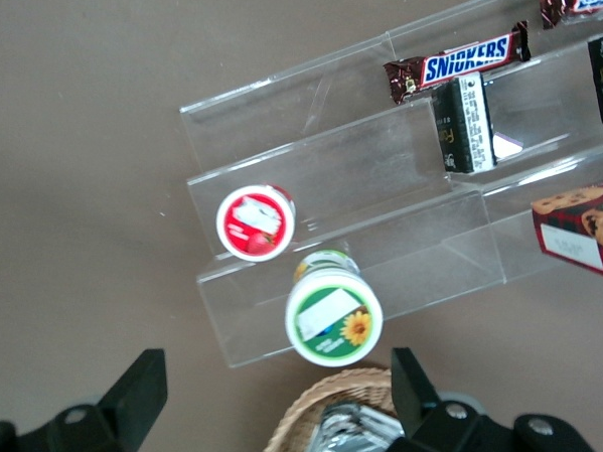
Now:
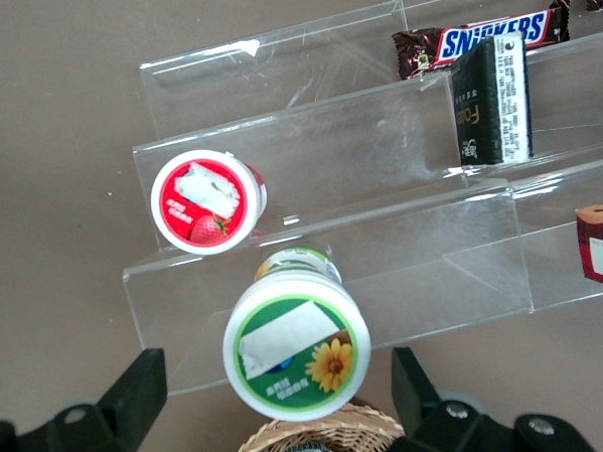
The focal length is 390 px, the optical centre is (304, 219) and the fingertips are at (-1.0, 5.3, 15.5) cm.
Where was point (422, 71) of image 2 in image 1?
[410, 93]
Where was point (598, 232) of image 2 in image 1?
[545, 220]
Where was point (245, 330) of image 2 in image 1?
[300, 310]
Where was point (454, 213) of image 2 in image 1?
[439, 214]
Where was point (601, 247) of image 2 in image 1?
[548, 231]
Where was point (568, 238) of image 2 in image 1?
[528, 222]
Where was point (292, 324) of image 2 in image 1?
[330, 304]
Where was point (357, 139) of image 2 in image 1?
[362, 158]
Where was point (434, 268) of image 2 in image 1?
[427, 255]
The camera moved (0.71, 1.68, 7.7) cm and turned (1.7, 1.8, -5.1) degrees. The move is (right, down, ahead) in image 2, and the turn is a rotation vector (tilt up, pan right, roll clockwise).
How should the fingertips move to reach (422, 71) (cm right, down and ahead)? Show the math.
Same point in image 1: (410, 93)
Lens distortion: small
With the camera's turn undone = (410, 93) rotated by (-1.7, -1.8, 5.1) degrees = (406, 116)
Shift in y = 116 - 71 = 45 px
Pixels from centre = 116 - 219 = -103 px
Depth = (focal length · move down - pixels from centre · move ahead) / shift = (390 · 1.68 - (-103) · 7.7) / 45 = (655.2 - (-793.1)) / 45 = 1448.3 / 45 = 32.2 cm
Right of the camera = (x - centre x) · depth / focal length = (422 - 304) · 32.2 / 390 = 9.7 cm
Down from the camera = (y - centre y) · depth / focal length = (71 - 219) · 32.2 / 390 = -12.2 cm
From the fingertips = (right, down, depth) - fingertips = (9.7, -12.2, 32.2) - (-1.0, 5.3, 15.5) = (10.7, -17.5, 16.7) cm
Between the fingers? no
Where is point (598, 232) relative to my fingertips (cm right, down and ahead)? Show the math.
Same point in image 1: (545, 220)
Lens distortion: small
With the camera's turn undone = (545, 220) rotated by (-1.7, -1.8, 5.1) degrees = (527, 252)
Shift in x = 527 - 598 = -71 px
Pixels from centre = 527 - 304 = 223 px
Depth = (focal length · move right - pixels from centre · move ahead) / shift = (390 · 0.71 - 223 · 7.7) / (-71) = (276.9 - 1717.1) / (-71) = -1440.2 / (-71) = 20.3 cm
Right of the camera ≈ 15.5 cm
Down from the camera ≈ 0.7 cm
From the fingertips = (right, down, depth) - fingertips = (15.5, 0.7, 20.3) - (-1.0, 5.3, 15.5) = (16.5, -4.6, 4.8) cm
Between the fingers? no
